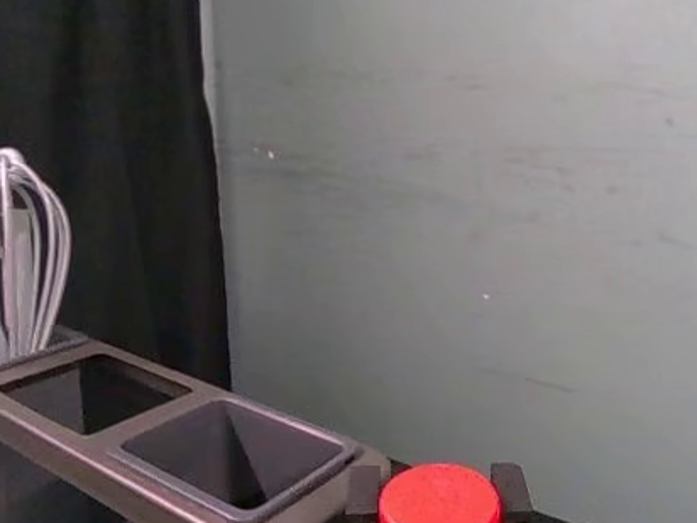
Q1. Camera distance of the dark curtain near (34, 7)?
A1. Looks like 80.0cm.

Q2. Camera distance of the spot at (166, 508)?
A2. Looks like 18.7cm.

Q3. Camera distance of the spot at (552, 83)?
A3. Looks like 66.6cm.

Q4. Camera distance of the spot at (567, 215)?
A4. Looks like 68.9cm.

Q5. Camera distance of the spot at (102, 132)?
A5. Looks like 88.2cm.

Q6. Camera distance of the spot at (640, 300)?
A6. Looks like 66.5cm.

